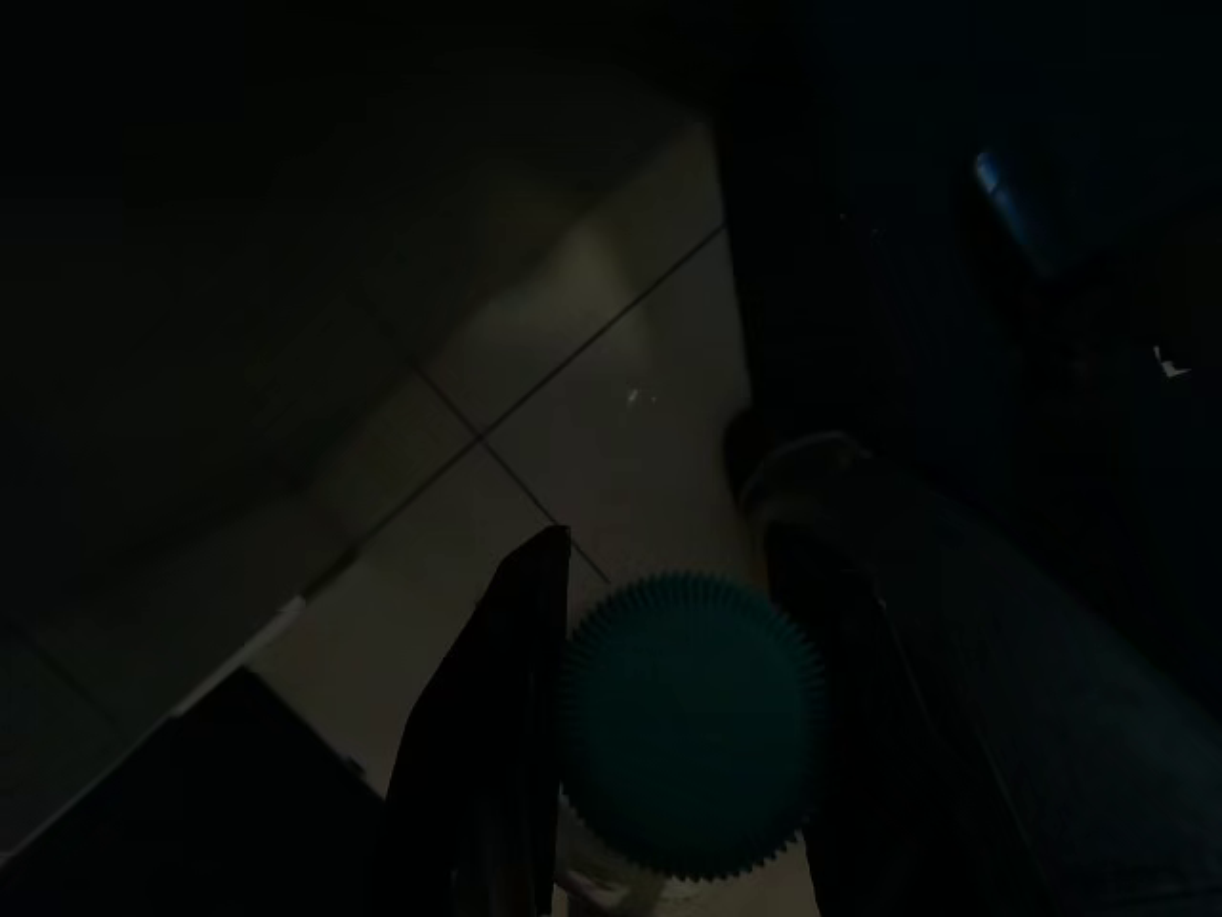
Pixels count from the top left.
**Can you estimate how wide the round teal spiky ball actually is?
A) 0.095 m
B) 0.180 m
C) 0.026 m
D) 0.050 m**
C) 0.026 m

**How far does the camera sit from the round teal spiky ball?
A) 0.077 m
B) 0.155 m**
A) 0.077 m

